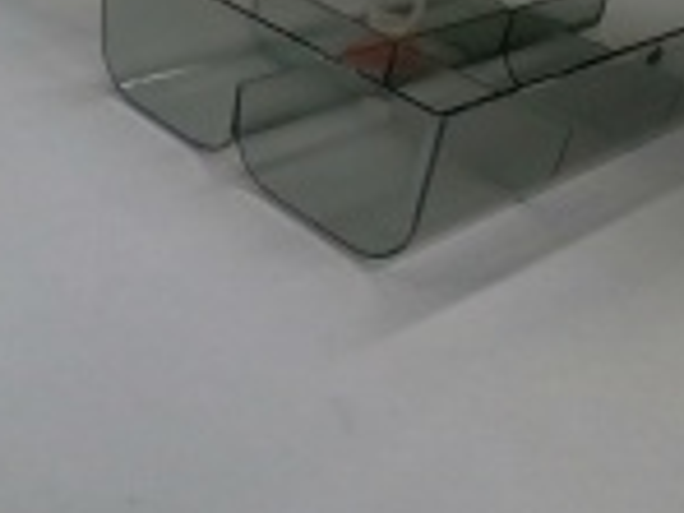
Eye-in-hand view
Length of the straight line joining the point at (413, 214) and the point at (108, 455) (millimeters)? Just the number. 91
Order the point at (108, 455) and the point at (413, 339) by distance to the camera: which is closest? point at (108, 455)
Depth ordering question: the point at (413, 214) in front of the point at (71, 90) relative to the camera? yes
Find out if the point at (335, 395) is farther than 99 mm from the camera yes
